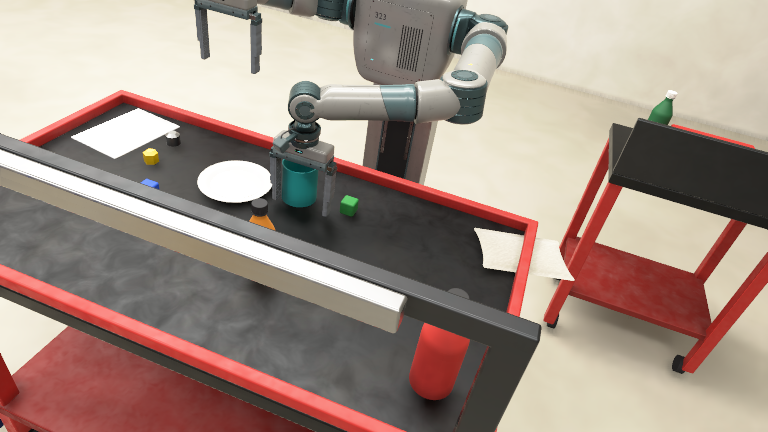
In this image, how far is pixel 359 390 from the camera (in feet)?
2.966

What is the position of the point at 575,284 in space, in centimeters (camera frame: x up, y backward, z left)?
(-27.5, -212.1, -77.0)

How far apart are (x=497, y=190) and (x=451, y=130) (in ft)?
2.276

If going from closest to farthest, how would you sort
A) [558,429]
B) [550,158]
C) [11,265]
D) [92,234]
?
[11,265]
[92,234]
[558,429]
[550,158]

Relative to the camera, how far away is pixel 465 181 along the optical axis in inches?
121.24

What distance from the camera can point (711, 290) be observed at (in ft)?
8.545

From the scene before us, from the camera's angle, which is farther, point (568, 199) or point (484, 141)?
point (484, 141)

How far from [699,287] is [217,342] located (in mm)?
2063

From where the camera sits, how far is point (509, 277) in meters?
1.184

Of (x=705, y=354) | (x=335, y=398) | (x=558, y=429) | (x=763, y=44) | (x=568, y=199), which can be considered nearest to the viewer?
(x=335, y=398)

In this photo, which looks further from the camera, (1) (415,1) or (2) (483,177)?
(2) (483,177)

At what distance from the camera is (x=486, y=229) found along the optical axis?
51.67 inches

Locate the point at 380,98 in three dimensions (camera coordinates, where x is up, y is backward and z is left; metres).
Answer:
(0.240, -1.076, 0.007)

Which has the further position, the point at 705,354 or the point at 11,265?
the point at 705,354

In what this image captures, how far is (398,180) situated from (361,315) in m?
0.807

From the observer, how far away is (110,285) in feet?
3.311

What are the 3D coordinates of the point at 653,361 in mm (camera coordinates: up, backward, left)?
(-604, -2189, -1118)

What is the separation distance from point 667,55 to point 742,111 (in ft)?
2.421

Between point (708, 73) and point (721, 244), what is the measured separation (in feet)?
8.239

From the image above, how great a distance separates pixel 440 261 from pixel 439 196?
0.220 meters

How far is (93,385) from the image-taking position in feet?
4.876

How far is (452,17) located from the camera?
1.456 meters

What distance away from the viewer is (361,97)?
107.3 cm
